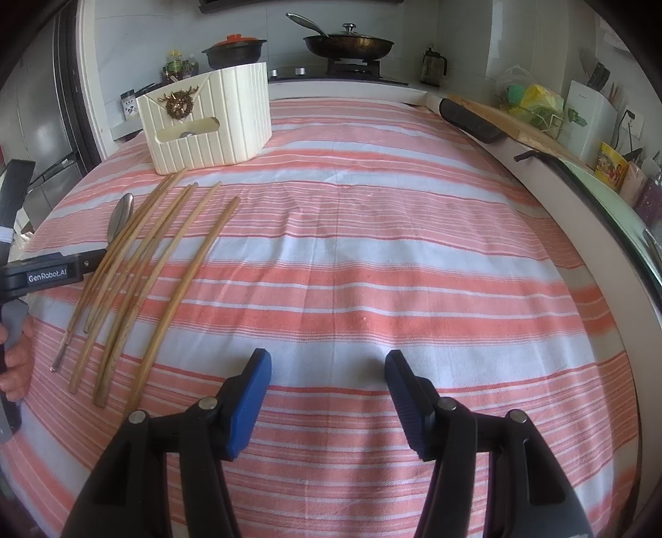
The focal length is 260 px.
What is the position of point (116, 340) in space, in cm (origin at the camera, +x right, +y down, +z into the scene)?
(-14.2, 3.7, 12.5)

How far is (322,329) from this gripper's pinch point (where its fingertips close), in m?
0.016

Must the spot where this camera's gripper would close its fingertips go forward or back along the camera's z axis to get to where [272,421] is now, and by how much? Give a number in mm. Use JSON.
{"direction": "back", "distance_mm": 24}

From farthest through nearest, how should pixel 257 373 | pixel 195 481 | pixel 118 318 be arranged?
1. pixel 118 318
2. pixel 257 373
3. pixel 195 481

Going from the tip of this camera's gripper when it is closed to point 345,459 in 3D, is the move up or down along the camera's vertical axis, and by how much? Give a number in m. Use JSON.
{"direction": "down", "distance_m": 0.040}

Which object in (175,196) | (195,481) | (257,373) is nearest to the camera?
(195,481)

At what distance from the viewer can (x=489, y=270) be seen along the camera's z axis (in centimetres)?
16.4

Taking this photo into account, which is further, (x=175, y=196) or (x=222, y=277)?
(x=175, y=196)

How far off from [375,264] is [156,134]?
315mm

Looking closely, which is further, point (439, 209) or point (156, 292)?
point (439, 209)

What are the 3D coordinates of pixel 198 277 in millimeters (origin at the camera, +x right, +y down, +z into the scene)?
(-89, -6, 161)

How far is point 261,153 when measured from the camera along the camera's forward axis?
0.933ft

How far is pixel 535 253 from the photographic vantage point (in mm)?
178

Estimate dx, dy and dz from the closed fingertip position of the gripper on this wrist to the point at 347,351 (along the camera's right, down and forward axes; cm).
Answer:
(1.0, -0.2, -0.1)

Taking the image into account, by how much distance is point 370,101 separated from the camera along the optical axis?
1.708 feet

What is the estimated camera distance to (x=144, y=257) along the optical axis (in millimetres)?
171

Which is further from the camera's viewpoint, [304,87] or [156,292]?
[304,87]

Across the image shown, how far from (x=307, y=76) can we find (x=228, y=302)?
79.4 centimetres

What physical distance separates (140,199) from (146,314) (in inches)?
7.57

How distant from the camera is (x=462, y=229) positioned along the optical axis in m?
0.194

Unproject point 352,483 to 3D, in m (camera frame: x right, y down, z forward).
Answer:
(0.011, 0.086, 0.086)

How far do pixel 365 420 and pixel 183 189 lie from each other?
278 millimetres

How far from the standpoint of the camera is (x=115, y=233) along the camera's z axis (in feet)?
0.615

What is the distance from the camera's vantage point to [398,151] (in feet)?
0.956

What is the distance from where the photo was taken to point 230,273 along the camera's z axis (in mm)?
163

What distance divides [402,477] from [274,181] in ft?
0.857

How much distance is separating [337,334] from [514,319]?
0.121m
